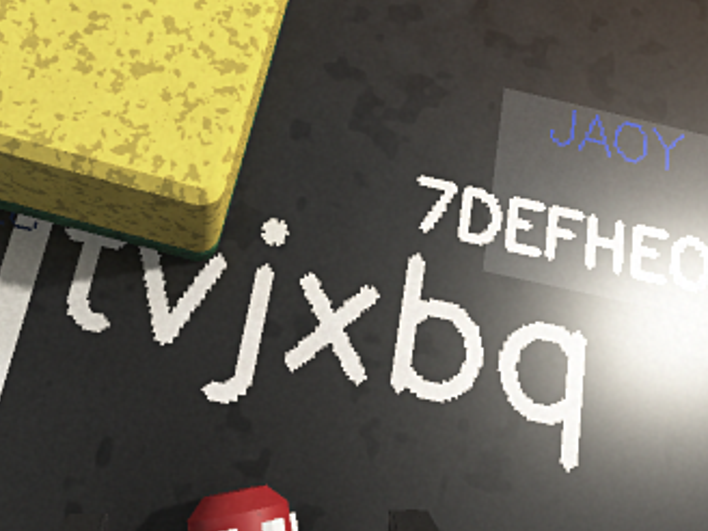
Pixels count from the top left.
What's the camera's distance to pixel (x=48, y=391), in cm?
14.2 cm

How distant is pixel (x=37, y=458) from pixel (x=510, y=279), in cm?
9.2 cm

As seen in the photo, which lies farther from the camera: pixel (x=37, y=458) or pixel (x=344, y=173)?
pixel (x=344, y=173)

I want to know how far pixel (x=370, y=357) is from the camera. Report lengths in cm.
15.4 cm

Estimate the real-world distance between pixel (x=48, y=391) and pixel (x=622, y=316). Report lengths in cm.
10.8 cm

